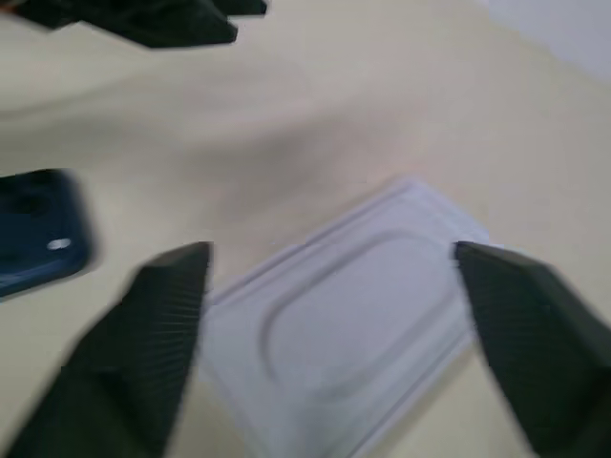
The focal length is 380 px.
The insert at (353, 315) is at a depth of 18.4 centimetres.
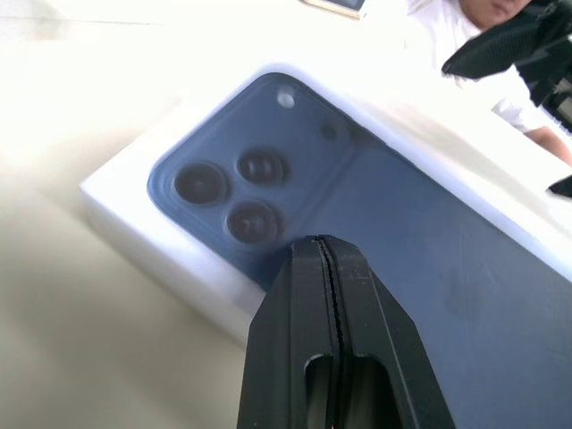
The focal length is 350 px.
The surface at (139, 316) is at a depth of 10.1 centimetres.
